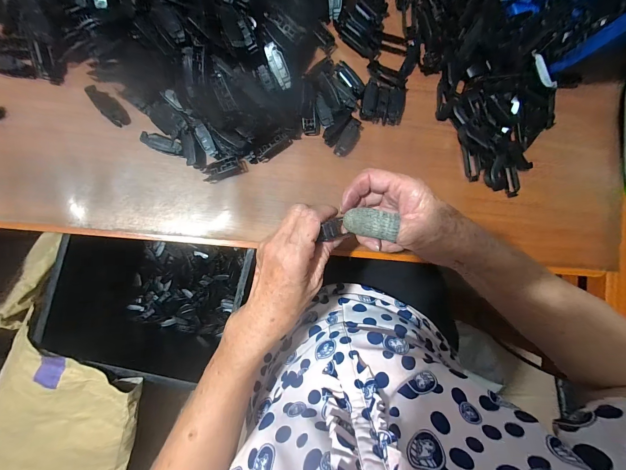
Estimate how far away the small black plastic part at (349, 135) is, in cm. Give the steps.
Opposite edges: (359, 120), (338, 156)
Actual size ≈ 5.4 cm
Size in the image = √((359 − 338)² + (156 − 120)²) = 42 px
Focal length ≈ 270 px
Depth = focal length × actual size / size in the image = 270 × 5.4 / 42 = 34.7 cm
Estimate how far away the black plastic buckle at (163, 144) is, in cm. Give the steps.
Opposite edges: (139, 136), (182, 150)
Actual size ≈ 5.6 cm
Size in the image = √((182 − 139)² + (150 − 136)²) = 45 px
Depth = focal length × actual size / size in the image = 270 × 5.6 / 45 = 33.6 cm
